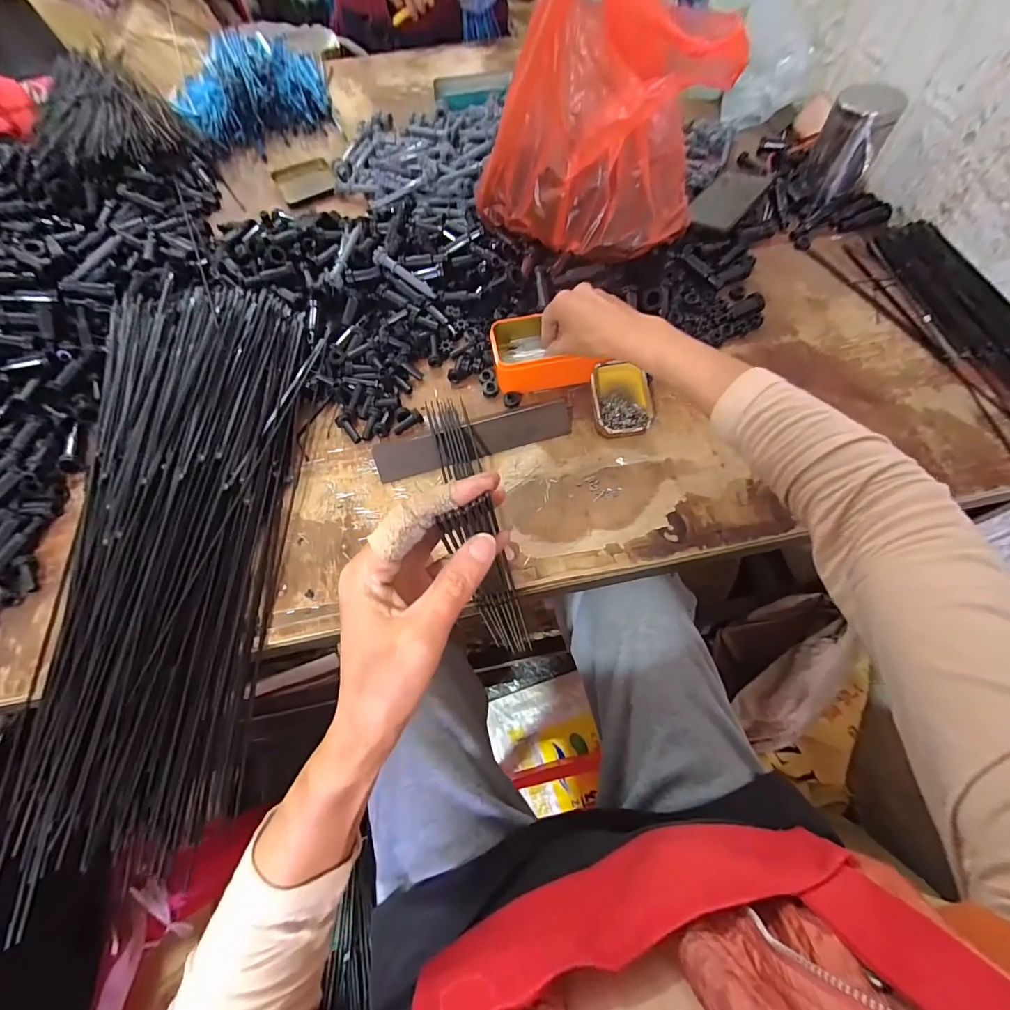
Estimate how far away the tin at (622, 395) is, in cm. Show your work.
Edge pixels: (622, 362), (622, 436)
Physical size ~ 8.4 cm
Size in the image = 436 - 362 = 74 px
Focal length ~ 450 px
Depth = focal length * physical size / size in the image = 450 * 8.4 / 74 = 51.1 cm
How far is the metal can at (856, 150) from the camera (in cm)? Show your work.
Edge pixels: (889, 84), (813, 208)
Physical size ~ 19.4 cm
Size in the image = sqrt((889 - 813)**2 + (208 - 84)**2) = 145 px
Depth = focal length * physical size / size in the image = 450 * 19.4 / 145 = 60.2 cm
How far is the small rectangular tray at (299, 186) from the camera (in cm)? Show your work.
Edge pixels: (278, 191), (334, 173)
Physical size ~ 9.6 cm
Size in the image = sqrt((334 - 278)**2 + (191 - 173)**2) = 59 px
Depth = focal length * physical size / size in the image = 450 * 9.6 / 59 = 73.2 cm
